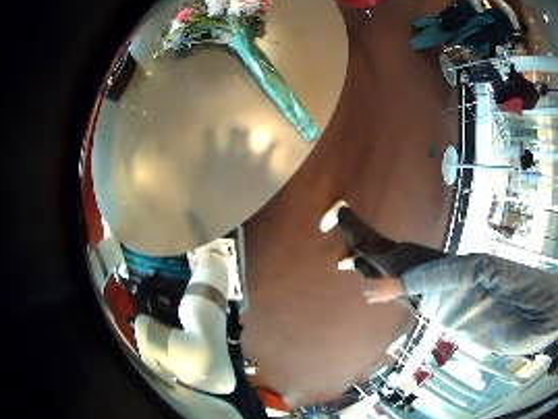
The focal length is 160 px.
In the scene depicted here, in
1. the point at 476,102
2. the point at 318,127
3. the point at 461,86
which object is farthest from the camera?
the point at 461,86

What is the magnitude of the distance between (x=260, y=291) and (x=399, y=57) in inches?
102.37

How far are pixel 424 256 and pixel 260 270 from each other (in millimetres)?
1052

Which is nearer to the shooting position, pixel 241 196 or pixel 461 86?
pixel 241 196

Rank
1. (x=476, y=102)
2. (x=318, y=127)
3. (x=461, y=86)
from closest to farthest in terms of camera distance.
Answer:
(x=318, y=127) → (x=476, y=102) → (x=461, y=86)

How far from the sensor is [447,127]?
1052mm

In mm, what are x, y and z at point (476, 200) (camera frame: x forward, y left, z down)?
(945, -2629, -55)

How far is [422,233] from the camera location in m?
1.351

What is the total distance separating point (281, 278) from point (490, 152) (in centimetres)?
323.9

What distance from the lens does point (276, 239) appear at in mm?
1132

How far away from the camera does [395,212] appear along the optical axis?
1.216 m

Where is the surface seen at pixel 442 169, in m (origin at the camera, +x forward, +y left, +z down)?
(1.190, -2.056, -0.526)

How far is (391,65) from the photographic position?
2.801ft

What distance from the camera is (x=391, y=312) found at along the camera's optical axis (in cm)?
161.5

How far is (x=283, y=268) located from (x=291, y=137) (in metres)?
1.054

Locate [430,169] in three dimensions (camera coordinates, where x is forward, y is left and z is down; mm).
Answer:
(1160, -1691, -471)

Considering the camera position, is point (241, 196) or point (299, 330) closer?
point (241, 196)

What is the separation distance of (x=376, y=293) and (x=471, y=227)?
2.427m

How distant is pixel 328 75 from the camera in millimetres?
276

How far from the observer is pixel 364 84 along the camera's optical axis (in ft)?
2.980

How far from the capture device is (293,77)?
278 mm

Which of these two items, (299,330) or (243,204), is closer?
(243,204)

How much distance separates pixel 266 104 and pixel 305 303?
4.821 feet
